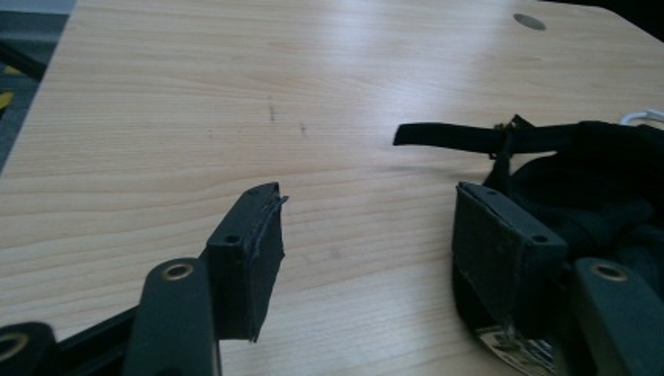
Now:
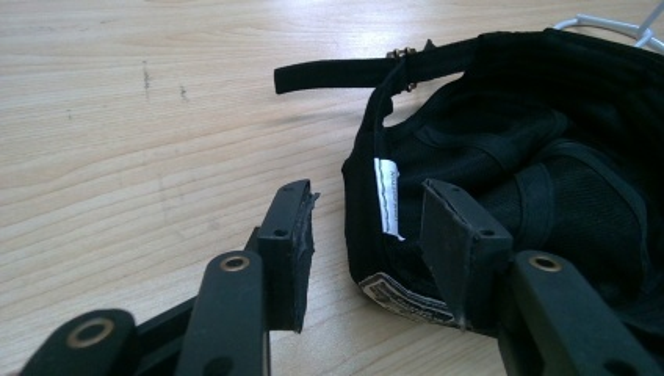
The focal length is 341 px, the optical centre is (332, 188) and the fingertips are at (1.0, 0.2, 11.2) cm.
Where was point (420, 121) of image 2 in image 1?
[510, 187]
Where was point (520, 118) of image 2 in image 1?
[613, 201]
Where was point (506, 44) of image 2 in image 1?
[604, 133]
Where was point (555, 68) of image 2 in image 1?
[643, 159]
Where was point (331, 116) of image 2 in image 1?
[431, 171]
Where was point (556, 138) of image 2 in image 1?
[642, 224]
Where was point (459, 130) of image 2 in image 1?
[552, 202]
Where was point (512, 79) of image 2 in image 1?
[601, 163]
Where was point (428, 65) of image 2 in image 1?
[529, 140]
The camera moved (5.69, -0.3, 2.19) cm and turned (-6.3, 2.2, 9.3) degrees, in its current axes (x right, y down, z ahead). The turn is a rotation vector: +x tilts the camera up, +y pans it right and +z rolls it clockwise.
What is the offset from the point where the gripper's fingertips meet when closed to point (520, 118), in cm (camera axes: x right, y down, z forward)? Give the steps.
Match in image 1: (613, 201)
Lens distortion: small
Corrected for the turn = (613, 201) rotated by (6.3, -2.2, -9.3) degrees = (590, 120)
Shift in x = 590 - 520 = 70 px
Pixels from centre = 590 - 332 = 258 px
Depth = (focal length * move right - pixels from centre * move ahead) / shift = (341 * 5.69 - 258 * 2.19) / 70 = (1940.29 - 565.02) / 70 = 1375.27 / 70 = 19.6 cm
Right of the camera = (x - centre x) * depth / focal length = (520 - 332) * 19.6 / 341 = 10.8 cm
Down from the camera = (y - centre y) * depth / focal length = (118 - 188) * 19.6 / 341 = -4.0 cm
Offset = (right, down, depth) - fingertips = (10.8, -4.0, 19.6) - (1.0, 0.2, 11.2) = (9.8, -4.2, 8.4) cm
Would closing now pinch that exact spot? no
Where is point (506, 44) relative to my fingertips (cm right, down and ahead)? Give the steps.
Match in image 1: (604, 133)
Lens distortion: small
Corrected for the turn = (604, 133) rotated by (6.3, -2.2, -9.3) degrees = (576, 53)
Shift in x = 576 - 506 = 70 px
Pixels from centre = 576 - 332 = 244 px
Depth = (focal length * move right - pixels from centre * move ahead) / shift = (341 * 5.69 - 244 * 2.19) / 70 = (1940.29 - 534.36) / 70 = 1405.93 / 70 = 20.1 cm
Right of the camera ~ 10.4 cm
Down from the camera ~ -8.6 cm
Offset = (right, down, depth) - fingertips = (10.4, -8.6, 20.1) - (1.0, 0.2, 11.2) = (9.4, -8.8, 8.9) cm
Would closing now pinch that exact spot? no
